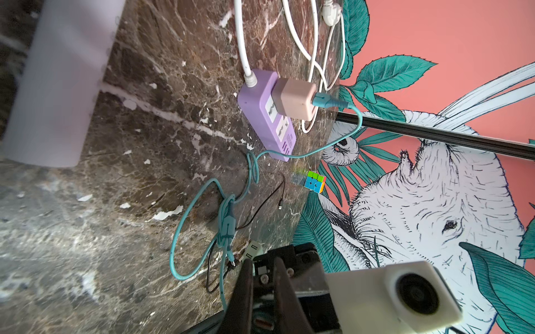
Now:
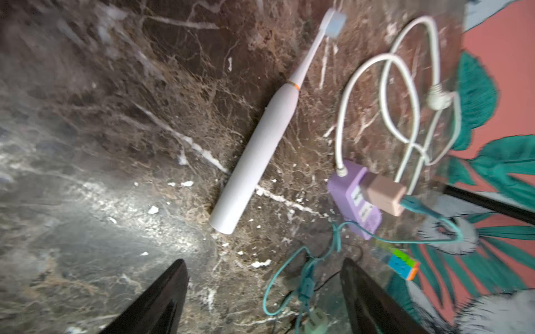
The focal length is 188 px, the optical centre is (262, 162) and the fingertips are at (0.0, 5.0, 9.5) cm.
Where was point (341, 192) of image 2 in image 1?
[254, 106]
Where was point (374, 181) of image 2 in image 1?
[286, 85]
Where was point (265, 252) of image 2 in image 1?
[171, 197]
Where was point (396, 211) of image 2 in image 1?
[309, 115]
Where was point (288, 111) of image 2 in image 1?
out of view
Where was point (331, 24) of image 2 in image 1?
out of view
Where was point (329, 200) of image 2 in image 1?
[243, 122]
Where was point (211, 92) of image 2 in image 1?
out of view
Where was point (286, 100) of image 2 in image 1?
out of view
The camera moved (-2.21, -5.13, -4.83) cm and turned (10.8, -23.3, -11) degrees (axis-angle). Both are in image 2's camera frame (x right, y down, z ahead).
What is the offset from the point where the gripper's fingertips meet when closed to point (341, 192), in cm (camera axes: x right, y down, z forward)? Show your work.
Match in image 1: (254, 106)
Lens distortion: small, but non-square pixels can throw off triangulation
Estimated depth ~ 25.3 cm
Right of the camera ~ 10.6 cm
Down from the camera ~ 3.8 cm
From the fingertips = (right, down, depth) - fingertips = (10.6, 3.8, 25.3) - (0.0, 5.0, 9.5) = (10.6, -1.2, 15.8) cm
Between the fingers? no
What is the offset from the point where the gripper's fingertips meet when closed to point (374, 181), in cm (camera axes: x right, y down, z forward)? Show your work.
Match in image 1: (286, 85)
Lens distortion: small, but non-square pixels can throw off triangulation
Estimated depth ~ 24.2 cm
Right of the camera = (x - centre x) * depth / focal length = (374 - 262) * 24.2 / 188 = 14.4 cm
Down from the camera = (y - centre y) * depth / focal length = (181 - 162) * 24.2 / 188 = 2.4 cm
From the fingertips = (right, down, depth) - fingertips = (14.4, 2.4, 24.2) - (0.0, 5.0, 9.5) = (14.4, -2.6, 14.7) cm
Between the fingers? no
